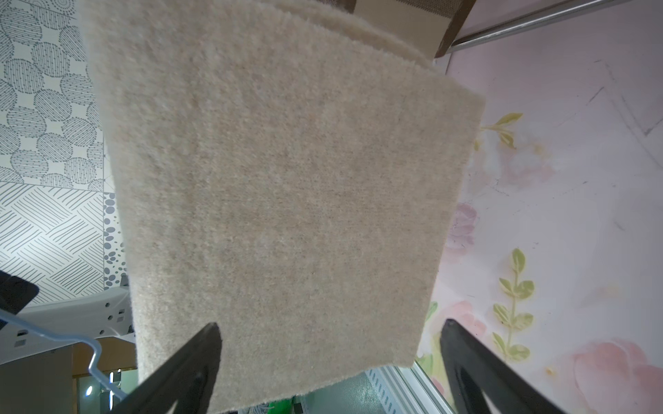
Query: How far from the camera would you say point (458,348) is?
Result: The camera is 0.083 meters from point (458,348).
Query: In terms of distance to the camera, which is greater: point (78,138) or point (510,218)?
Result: That would be point (78,138).
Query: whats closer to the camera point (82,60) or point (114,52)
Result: Point (114,52) is nearer the lens.
